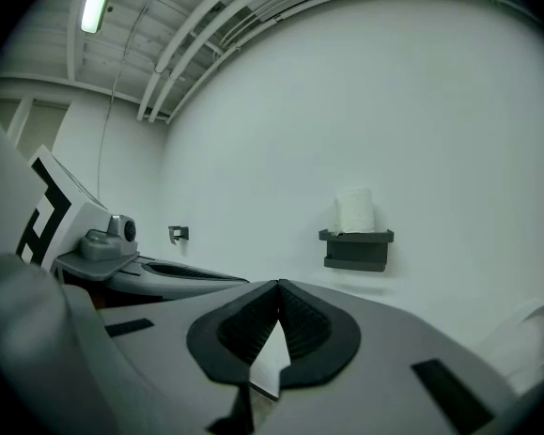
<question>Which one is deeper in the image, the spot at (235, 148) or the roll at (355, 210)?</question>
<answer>spot at (235, 148)</answer>
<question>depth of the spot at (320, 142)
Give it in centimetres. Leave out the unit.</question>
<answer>41.8</answer>
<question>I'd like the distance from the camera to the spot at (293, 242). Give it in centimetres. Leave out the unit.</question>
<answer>47.7</answer>
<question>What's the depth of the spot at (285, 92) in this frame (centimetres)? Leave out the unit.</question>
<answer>50.0</answer>
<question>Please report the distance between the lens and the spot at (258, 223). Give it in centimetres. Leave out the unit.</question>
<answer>56.7</answer>
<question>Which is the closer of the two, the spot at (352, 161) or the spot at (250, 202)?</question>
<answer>spot at (352, 161)</answer>
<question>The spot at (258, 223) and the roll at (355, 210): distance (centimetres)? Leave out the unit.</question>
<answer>37.0</answer>
